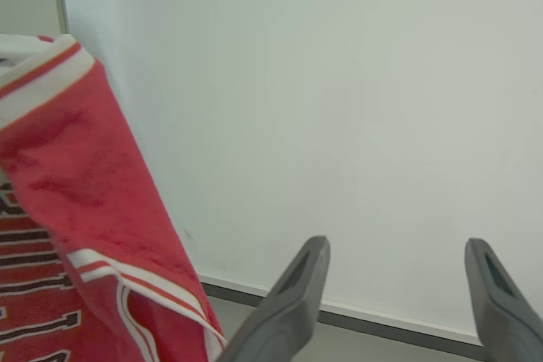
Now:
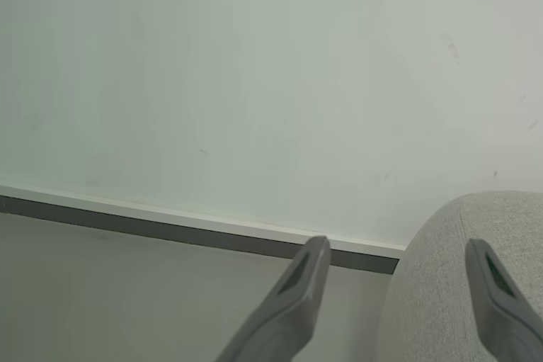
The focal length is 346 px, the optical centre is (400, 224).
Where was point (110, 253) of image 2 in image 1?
[316, 344]
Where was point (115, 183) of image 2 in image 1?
[322, 295]
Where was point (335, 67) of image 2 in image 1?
[473, 216]
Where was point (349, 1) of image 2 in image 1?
[483, 176]
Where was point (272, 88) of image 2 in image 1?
[431, 231]
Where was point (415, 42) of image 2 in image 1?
[530, 196]
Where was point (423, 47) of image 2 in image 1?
[536, 198]
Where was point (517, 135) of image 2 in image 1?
out of view
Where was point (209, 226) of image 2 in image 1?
[380, 325]
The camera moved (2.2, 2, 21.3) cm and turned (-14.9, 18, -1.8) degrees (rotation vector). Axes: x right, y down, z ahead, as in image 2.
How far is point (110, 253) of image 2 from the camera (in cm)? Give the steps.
Match in image 1: (316, 344)
Lens distortion: too large to triangulate
Depth by eye ≈ 56.9 cm
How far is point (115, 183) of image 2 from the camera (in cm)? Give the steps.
Match in image 1: (322, 295)
Lens distortion: too large to triangulate
Depth by eye ≈ 57.8 cm
